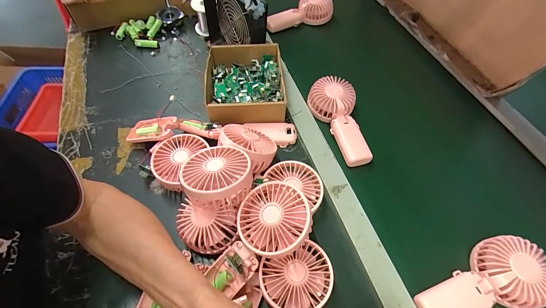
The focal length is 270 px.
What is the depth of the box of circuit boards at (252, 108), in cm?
52.8
